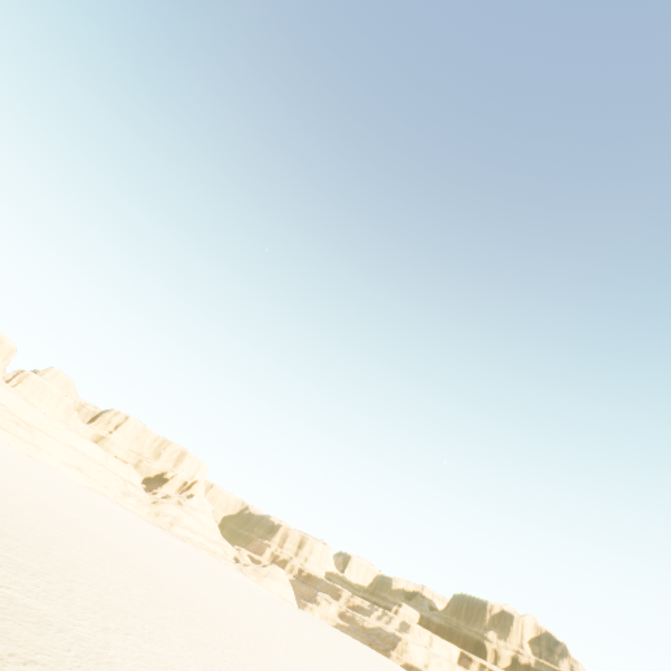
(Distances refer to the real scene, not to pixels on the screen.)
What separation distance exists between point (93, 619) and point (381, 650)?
83087mm

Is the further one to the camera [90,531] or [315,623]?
[315,623]

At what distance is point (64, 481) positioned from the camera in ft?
206

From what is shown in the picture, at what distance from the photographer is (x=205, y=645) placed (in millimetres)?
15074

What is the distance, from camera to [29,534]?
16218 millimetres

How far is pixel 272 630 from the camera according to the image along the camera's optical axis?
30677 millimetres

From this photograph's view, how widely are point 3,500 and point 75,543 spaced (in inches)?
171

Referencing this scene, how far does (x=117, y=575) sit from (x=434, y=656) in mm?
80017

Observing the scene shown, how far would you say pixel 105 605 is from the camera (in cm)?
1281

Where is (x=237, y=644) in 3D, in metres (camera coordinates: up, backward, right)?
(-14.10, -18.58, -4.55)

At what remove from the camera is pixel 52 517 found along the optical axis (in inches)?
929

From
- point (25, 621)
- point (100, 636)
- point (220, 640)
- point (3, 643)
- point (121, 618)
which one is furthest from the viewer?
point (220, 640)

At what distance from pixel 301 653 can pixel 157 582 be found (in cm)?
1161

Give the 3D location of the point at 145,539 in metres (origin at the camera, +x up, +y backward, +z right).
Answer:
(-22.88, -45.04, -21.43)

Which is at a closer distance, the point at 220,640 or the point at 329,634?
the point at 220,640

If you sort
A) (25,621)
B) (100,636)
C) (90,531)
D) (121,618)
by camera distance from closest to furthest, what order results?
(25,621) → (100,636) → (121,618) → (90,531)

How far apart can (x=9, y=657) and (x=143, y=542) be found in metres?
39.4

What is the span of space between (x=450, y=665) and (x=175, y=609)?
261 ft

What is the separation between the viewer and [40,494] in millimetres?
31255

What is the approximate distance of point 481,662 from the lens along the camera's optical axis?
264 ft

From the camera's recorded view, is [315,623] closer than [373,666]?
No

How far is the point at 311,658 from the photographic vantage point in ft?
90.8

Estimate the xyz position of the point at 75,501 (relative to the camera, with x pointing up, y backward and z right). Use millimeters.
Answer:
(-17396, -41515, -27236)
